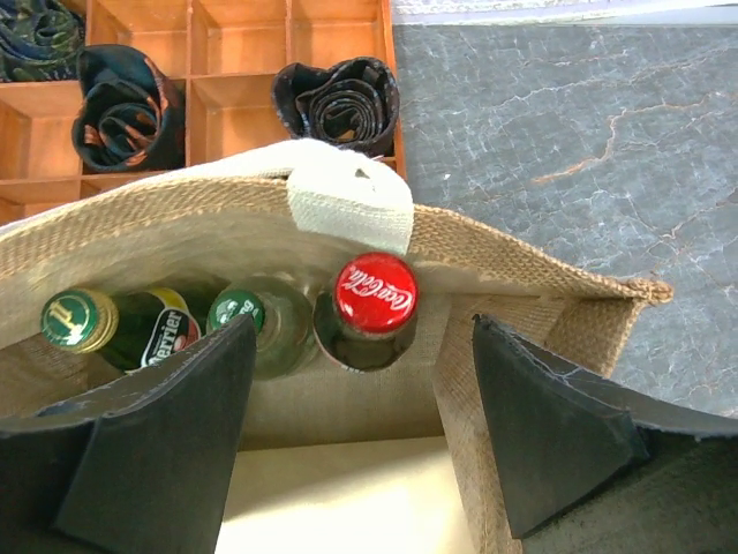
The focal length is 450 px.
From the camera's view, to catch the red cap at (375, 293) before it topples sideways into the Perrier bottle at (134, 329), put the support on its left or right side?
Left.
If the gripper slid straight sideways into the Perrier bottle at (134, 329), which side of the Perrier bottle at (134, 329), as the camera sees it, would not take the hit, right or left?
Left.
